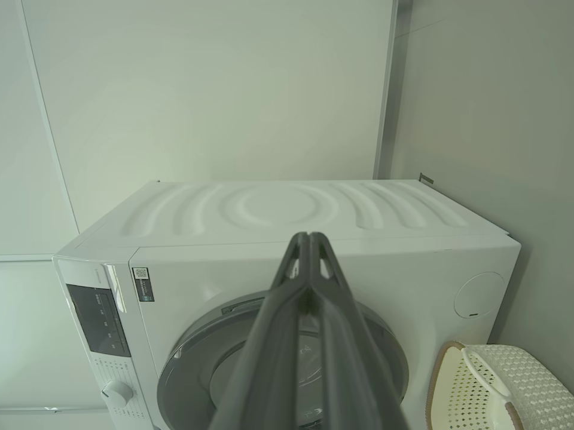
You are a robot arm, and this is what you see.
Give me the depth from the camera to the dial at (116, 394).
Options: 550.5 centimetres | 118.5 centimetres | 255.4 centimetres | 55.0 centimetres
55.0 centimetres

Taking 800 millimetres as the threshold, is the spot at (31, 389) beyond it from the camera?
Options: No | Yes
Yes

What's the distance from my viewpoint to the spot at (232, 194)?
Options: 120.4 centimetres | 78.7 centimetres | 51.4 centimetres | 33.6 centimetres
78.7 centimetres

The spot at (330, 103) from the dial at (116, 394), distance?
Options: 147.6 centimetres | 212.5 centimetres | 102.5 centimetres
102.5 centimetres

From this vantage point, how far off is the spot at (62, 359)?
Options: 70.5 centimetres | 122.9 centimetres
122.9 centimetres

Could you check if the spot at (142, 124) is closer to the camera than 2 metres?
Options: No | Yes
Yes

